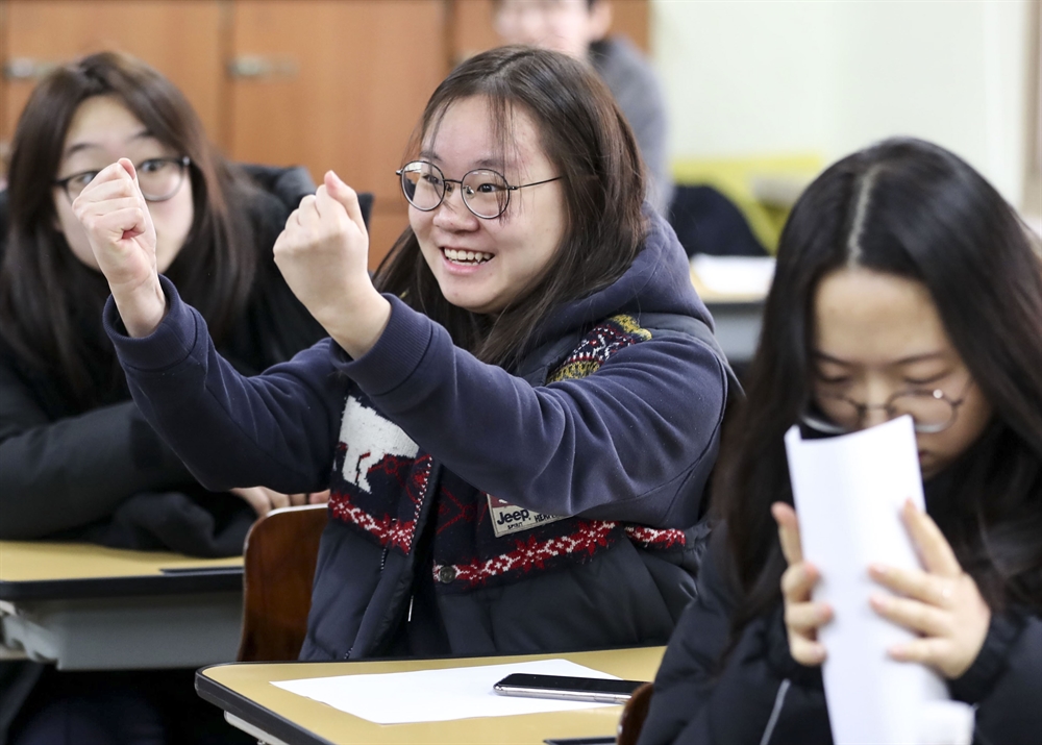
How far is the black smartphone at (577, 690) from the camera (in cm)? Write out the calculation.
Opposite edges: (496, 682), (633, 692)
Real span across the view: about 17.3 cm
Span in the image = sqrt((633 - 496)^2 + (692 - 682)^2) = 137 px
Focal length: about 3790 px
Depth = focal length * real span / span in the image = 3790 * 17.3 / 137 = 478.6 cm
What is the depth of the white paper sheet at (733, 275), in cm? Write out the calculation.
Opposite edges: (691, 270), (774, 273)
Real span across the view: about 18.3 cm
Span in the image = sqrt((774 - 691)^2 + (273 - 270)^2) = 83 px
Depth = focal length * real span / span in the image = 3790 * 18.3 / 83 = 835.6 cm
